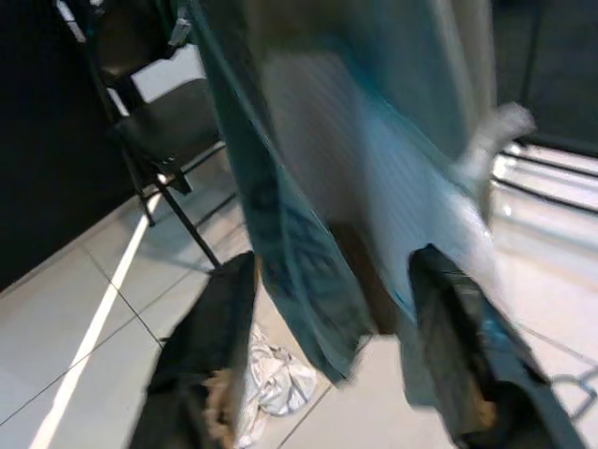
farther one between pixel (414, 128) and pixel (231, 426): pixel (414, 128)
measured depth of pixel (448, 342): 7.8 cm
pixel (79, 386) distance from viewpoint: 91.0 cm
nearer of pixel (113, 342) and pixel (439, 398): pixel (439, 398)
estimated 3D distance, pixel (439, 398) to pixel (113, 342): 106.5 cm
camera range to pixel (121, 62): 81.4 cm
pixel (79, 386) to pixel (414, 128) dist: 106.3 cm
